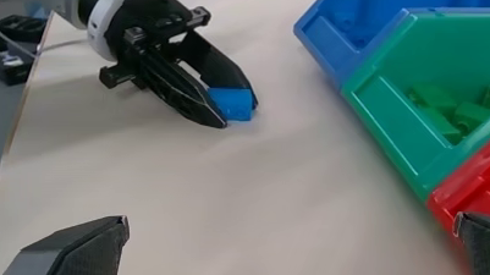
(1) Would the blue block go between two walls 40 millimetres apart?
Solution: Yep.
